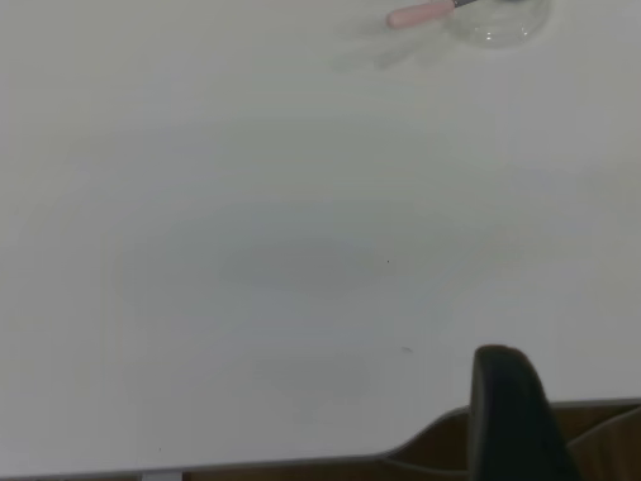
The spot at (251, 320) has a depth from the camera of 19.0 in.
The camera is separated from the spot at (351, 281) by 19.3 in.
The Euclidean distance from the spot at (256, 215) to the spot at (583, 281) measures 8.4 in.
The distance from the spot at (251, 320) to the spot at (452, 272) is 5.1 in.
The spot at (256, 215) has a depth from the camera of 20.1 in.
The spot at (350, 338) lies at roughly 18.8 in from the camera.
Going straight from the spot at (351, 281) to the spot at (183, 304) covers 4.2 in.
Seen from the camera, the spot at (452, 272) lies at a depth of 19.4 in.
